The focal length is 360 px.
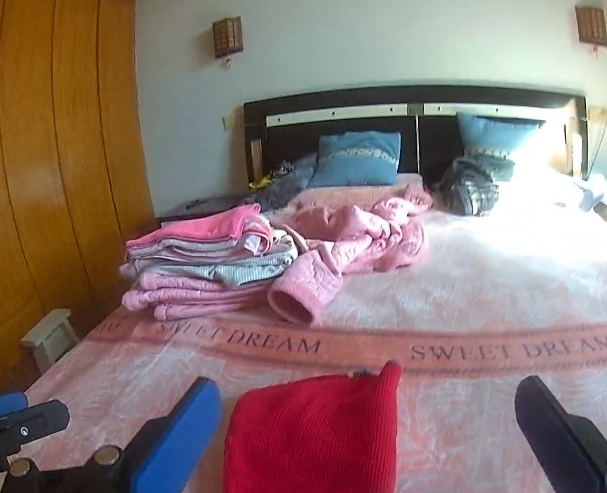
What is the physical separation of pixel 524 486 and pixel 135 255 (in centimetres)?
97.4

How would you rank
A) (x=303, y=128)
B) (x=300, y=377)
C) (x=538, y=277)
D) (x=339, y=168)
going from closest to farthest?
(x=300, y=377) → (x=538, y=277) → (x=339, y=168) → (x=303, y=128)

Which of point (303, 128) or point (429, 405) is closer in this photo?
point (429, 405)

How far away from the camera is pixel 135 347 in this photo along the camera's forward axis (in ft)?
2.60

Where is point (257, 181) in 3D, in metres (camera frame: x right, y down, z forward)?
(-0.257, -0.352, 1.946)

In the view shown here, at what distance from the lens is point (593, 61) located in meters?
1.36

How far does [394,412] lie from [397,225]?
77.5 centimetres

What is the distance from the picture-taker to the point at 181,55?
2066 millimetres

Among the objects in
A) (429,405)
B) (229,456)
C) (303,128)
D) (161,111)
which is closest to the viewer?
(229,456)

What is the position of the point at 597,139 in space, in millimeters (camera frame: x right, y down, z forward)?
(1611, -672, 1487)

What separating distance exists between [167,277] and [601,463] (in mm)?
896

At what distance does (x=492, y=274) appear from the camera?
870 mm

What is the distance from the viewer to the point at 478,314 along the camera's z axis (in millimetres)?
718

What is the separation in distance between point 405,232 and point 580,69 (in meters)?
1.55

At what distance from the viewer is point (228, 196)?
2226 mm

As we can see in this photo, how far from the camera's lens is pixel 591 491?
0.05m

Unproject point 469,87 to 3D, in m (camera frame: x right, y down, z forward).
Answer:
(0.837, -0.874, 1.650)

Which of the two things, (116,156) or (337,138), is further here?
(116,156)

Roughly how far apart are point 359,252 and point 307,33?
4.889 feet

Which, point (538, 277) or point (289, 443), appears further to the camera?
point (538, 277)

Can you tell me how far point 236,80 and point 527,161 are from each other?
1701 millimetres

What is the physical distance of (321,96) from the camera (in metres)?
1.89

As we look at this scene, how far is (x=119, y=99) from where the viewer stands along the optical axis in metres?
2.09
